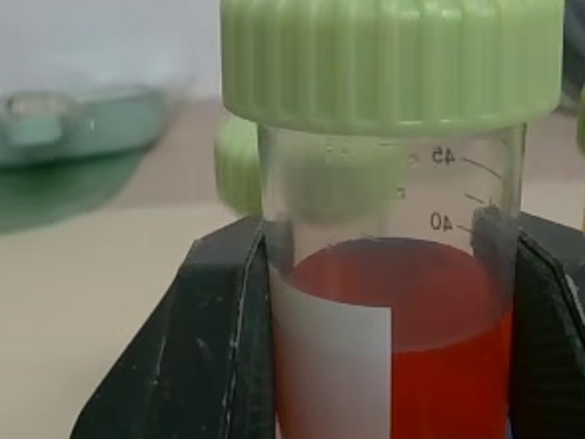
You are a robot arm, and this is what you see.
distance from the red test tube at (390, 370) to the spot at pixel (344, 10)? A rough figure will do.
4 centimeters.
distance from the spot at pixel (512, 266) to the spot at pixel (252, 46)? A rough figure will do.
4 centimeters.
distance from the spot at pixel (82, 230) to the spot at pixel (252, 382)? A rough figure will do.
34 centimeters.
distance from the spot at pixel (112, 146) to the spot at pixel (536, 78)? A rough figure will do.
43 centimeters.
Distance to the spot at pixel (112, 146) exceeds distance to the spot at pixel (512, 266) by how much? A rough figure will do.
40 centimeters.
Estimate depth: the red test tube at (390, 370). A rough figure will do.
8 centimeters.
Quick sanity check: the spot at pixel (536, 78) more than 4 centimeters out from the camera? (yes/no)
Yes.
How far into the scene is the spot at pixel (344, 10), counting from the camera? A rough figure will do.
7 centimeters.
